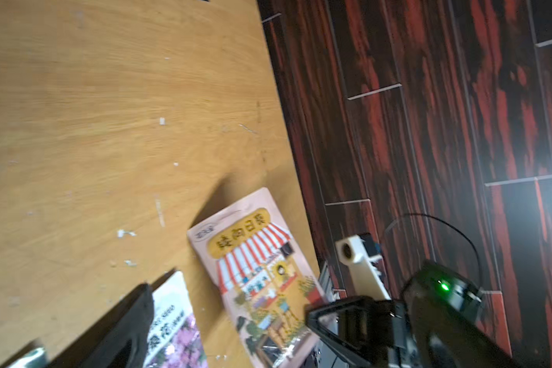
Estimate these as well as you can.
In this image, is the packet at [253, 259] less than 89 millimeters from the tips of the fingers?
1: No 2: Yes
1

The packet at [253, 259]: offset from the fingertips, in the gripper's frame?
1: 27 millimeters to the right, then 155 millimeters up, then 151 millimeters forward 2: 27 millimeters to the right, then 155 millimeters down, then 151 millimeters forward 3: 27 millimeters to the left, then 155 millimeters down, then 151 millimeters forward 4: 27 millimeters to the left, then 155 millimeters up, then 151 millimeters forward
3

